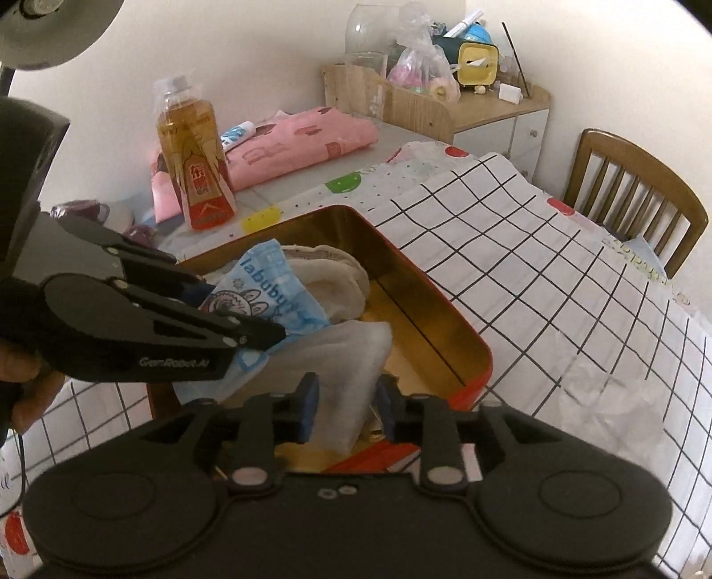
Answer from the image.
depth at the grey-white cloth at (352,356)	147mm
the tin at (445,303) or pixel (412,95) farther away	pixel (412,95)
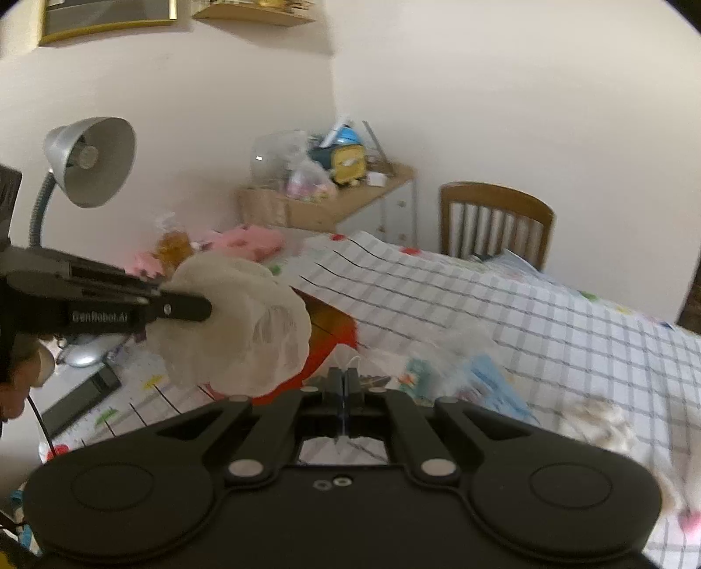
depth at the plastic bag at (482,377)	320mm
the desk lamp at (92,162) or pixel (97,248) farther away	pixel (97,248)
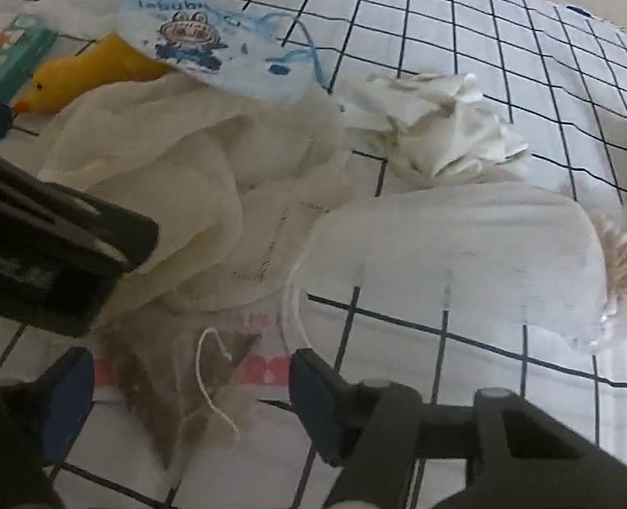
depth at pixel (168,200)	186mm
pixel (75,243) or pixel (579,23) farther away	pixel (579,23)
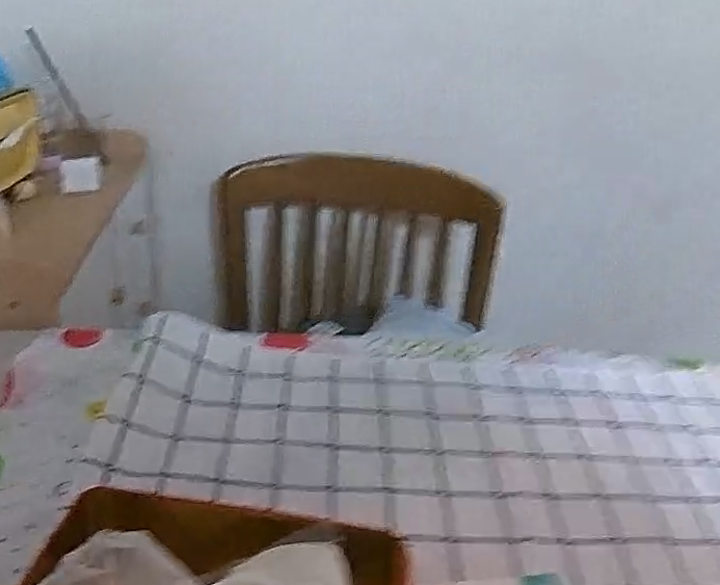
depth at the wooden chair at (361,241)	1292mm
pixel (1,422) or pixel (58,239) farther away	pixel (58,239)
